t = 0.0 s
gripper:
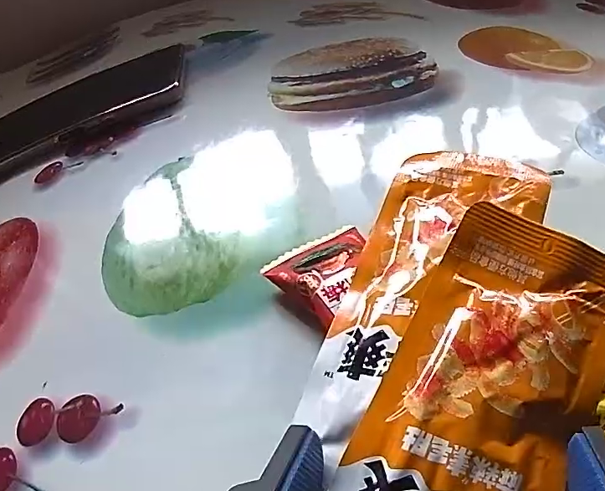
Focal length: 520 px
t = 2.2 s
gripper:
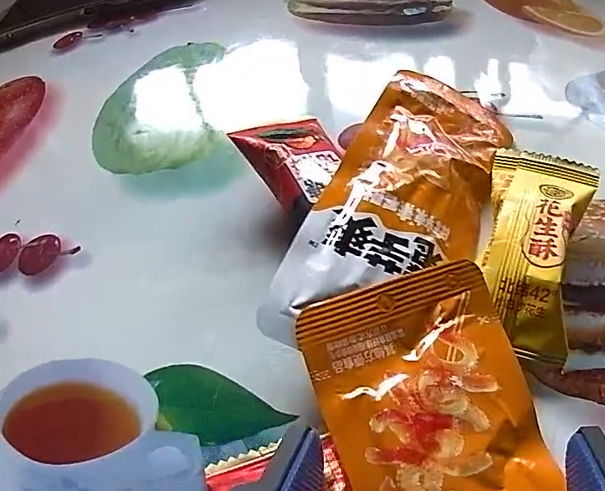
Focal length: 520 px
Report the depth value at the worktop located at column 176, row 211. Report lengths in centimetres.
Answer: 18.2
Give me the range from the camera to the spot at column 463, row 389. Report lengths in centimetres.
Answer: 12.1
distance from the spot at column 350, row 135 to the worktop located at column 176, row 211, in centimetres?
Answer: 7.2
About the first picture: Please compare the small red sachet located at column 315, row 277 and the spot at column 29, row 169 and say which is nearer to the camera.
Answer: small red sachet located at column 315, row 277
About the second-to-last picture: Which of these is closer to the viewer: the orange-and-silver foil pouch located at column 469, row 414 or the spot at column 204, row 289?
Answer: orange-and-silver foil pouch located at column 469, row 414
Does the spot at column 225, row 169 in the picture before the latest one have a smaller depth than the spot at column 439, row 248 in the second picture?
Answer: No.
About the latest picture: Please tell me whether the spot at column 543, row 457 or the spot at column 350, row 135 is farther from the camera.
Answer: spot at column 350, row 135
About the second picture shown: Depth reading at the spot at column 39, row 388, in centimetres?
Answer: 14.6
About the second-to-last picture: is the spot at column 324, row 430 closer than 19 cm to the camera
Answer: Yes.
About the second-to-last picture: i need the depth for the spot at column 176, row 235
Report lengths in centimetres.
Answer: 20.9
